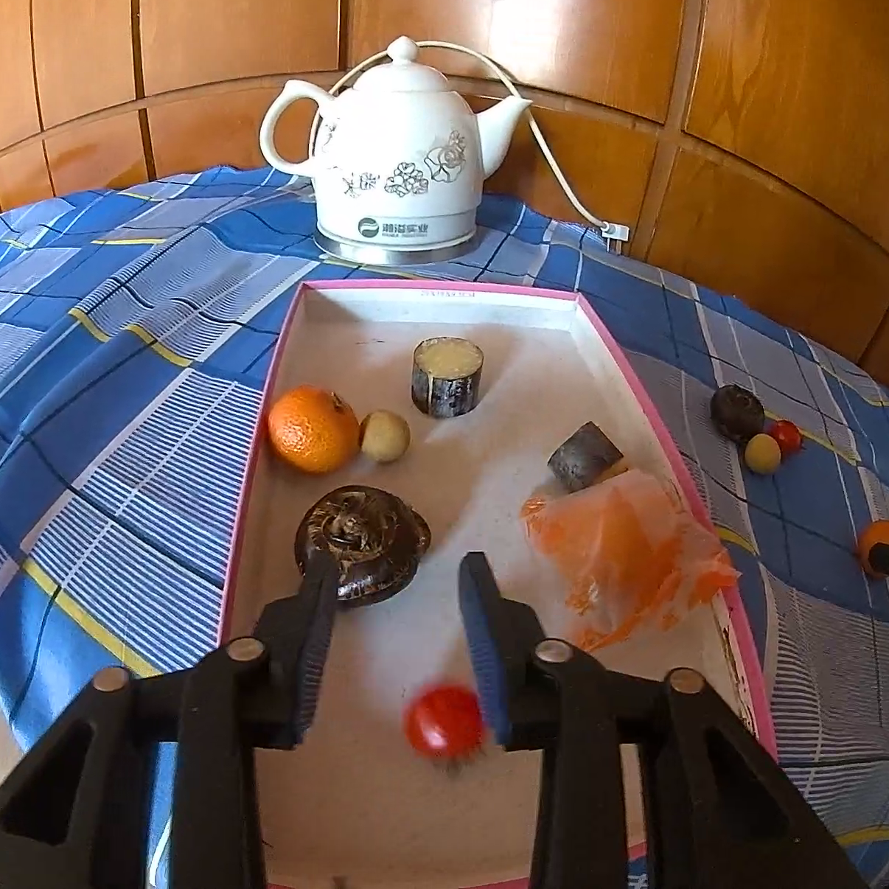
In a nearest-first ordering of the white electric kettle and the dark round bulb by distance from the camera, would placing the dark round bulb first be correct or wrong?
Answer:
Correct
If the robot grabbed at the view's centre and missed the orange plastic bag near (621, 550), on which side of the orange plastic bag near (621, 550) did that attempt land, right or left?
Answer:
Left
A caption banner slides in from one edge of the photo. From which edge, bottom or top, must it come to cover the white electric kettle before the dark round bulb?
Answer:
Top
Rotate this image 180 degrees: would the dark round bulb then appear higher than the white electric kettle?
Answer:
Yes
